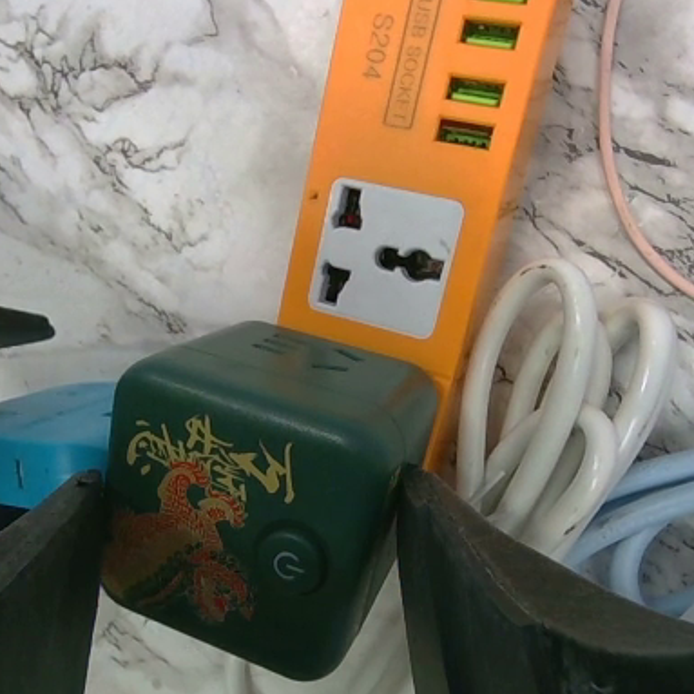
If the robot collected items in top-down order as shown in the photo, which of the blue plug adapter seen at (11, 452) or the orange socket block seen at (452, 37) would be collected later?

The blue plug adapter

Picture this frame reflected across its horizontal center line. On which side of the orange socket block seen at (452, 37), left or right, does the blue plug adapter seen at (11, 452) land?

Left

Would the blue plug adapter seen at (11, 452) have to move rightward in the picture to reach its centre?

Yes

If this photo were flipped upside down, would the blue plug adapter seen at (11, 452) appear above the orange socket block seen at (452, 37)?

Yes

